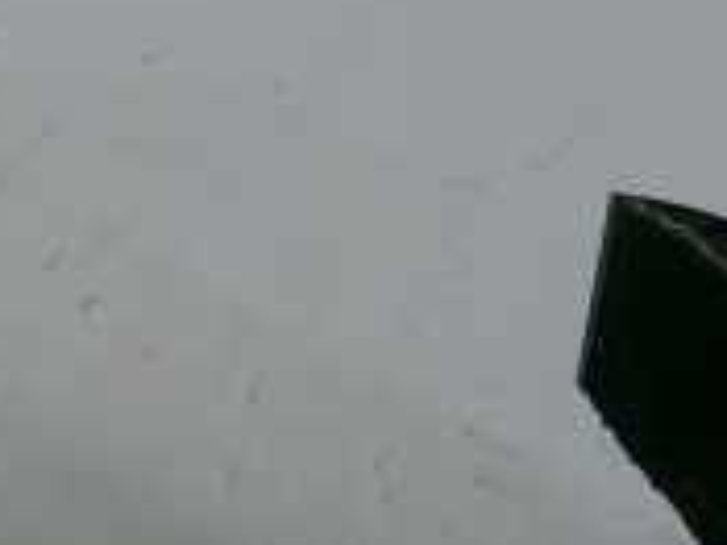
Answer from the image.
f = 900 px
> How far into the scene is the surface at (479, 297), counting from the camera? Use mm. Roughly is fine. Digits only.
211
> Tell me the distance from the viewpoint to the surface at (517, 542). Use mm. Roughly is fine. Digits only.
174
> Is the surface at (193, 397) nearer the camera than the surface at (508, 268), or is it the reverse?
surface at (193, 397)
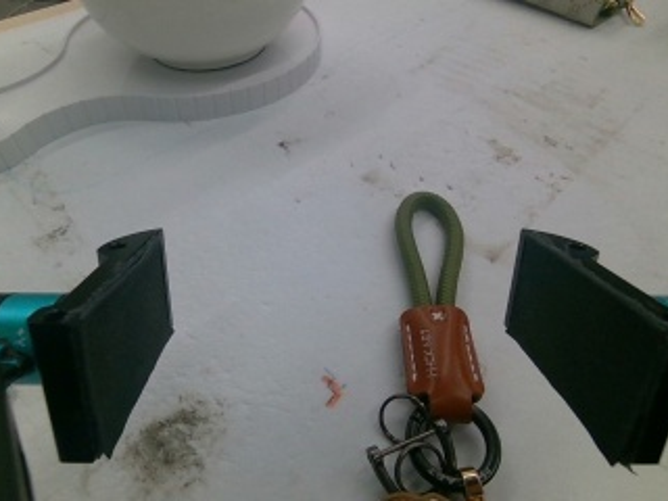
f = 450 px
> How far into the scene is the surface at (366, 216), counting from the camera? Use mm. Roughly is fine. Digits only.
210
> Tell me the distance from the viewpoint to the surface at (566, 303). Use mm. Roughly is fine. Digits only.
92
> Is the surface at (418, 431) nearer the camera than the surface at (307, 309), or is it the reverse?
surface at (418, 431)
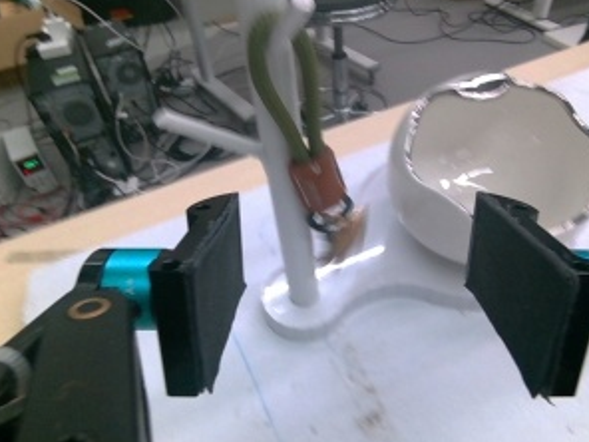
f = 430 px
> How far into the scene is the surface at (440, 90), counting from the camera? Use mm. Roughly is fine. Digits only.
283
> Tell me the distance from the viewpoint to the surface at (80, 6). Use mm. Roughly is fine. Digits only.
2087
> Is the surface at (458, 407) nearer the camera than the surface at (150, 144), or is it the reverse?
surface at (458, 407)
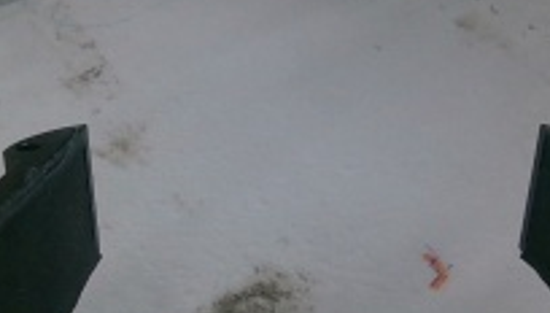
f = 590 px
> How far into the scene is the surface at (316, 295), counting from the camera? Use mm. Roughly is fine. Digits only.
161
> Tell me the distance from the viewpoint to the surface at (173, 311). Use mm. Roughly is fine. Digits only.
157
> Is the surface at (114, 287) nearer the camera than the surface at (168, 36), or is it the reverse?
surface at (114, 287)
